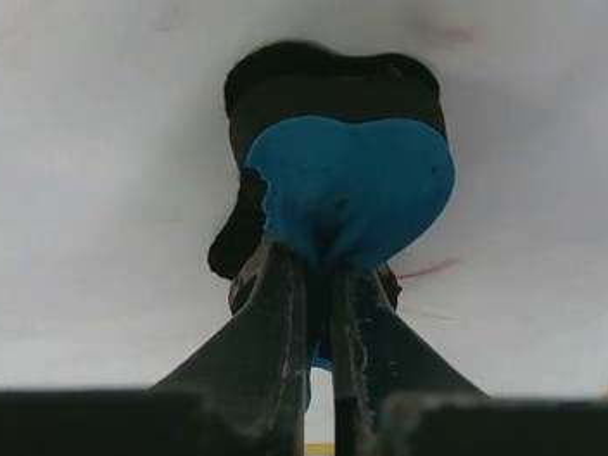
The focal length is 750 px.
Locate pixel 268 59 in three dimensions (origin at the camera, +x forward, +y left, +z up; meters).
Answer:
(0.130, 0.006, 0.030)

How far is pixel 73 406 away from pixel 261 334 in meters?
0.06

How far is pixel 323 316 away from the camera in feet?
0.35

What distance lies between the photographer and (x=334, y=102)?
11.8cm

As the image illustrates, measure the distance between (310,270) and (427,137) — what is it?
0.100 feet

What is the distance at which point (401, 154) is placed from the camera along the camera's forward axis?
0.385 feet

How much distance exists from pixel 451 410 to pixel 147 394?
0.01 meters

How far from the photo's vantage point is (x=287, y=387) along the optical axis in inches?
3.22

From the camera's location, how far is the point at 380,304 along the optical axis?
0.11 meters

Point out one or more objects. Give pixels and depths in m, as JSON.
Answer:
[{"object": "blue eraser", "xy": [351, 183], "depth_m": 0.120}]

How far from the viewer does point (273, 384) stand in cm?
8.2

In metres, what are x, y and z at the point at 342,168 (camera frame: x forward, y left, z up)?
(0.119, -0.006, 0.010)

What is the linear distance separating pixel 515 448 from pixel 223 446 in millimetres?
16

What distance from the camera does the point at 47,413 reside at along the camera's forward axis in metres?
0.04

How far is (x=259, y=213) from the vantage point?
13.2 centimetres
